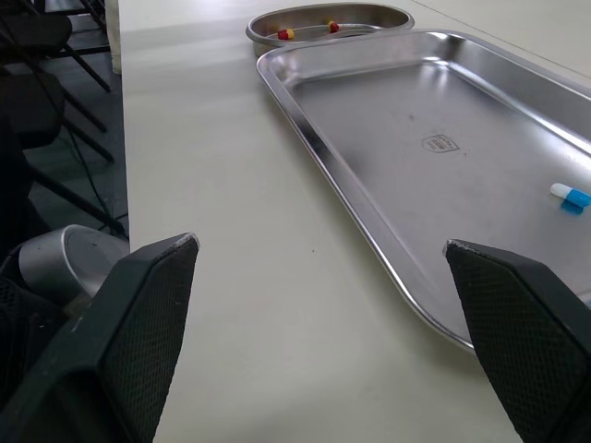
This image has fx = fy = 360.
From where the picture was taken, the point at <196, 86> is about 0.32 m away.
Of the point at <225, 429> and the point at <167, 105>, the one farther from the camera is the point at <167, 105>.
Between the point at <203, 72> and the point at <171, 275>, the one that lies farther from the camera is the point at <203, 72>.
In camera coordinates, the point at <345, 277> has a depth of 0.17 m.
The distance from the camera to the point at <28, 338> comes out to 0.25 m.
